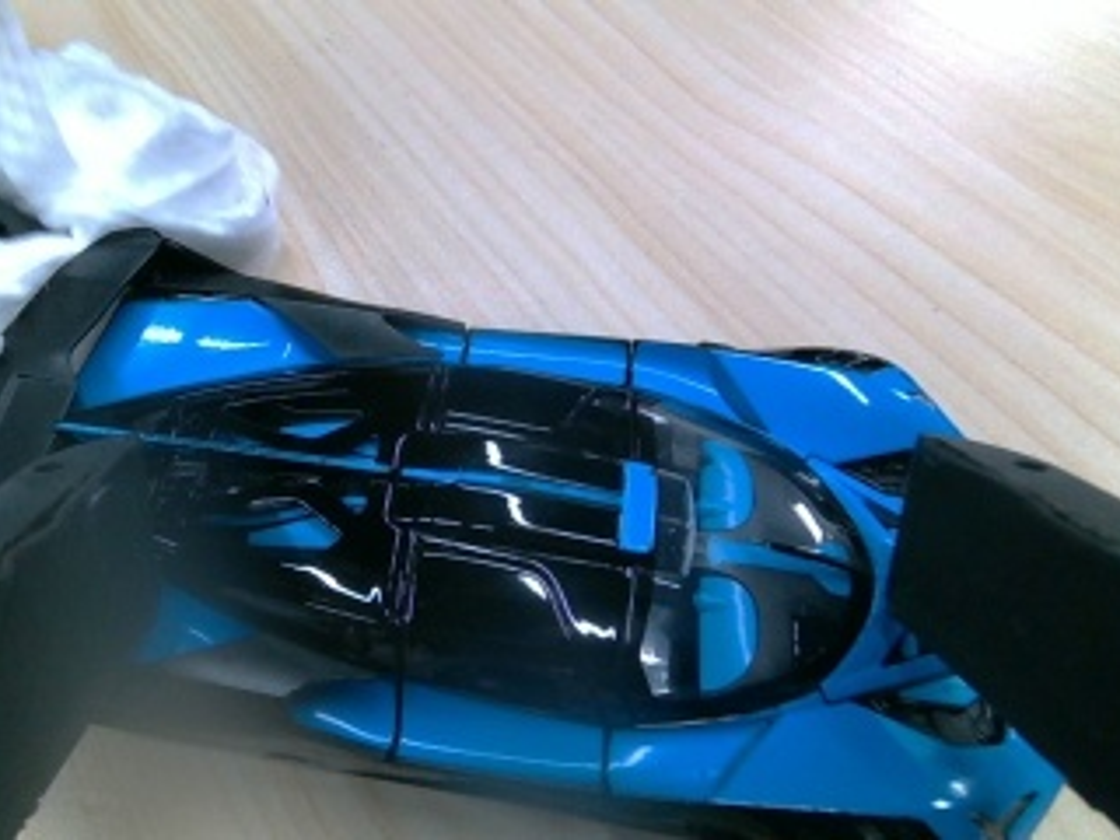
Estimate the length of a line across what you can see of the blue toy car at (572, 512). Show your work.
Physical span ~ 6.1 cm
Edge pixels: (533, 782), (598, 342)
Span in the image = sqrt((598 - 533)**2 + (782 - 342)**2) = 445 px
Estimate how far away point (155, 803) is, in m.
0.11
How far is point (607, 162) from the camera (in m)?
0.17
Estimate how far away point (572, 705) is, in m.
0.09
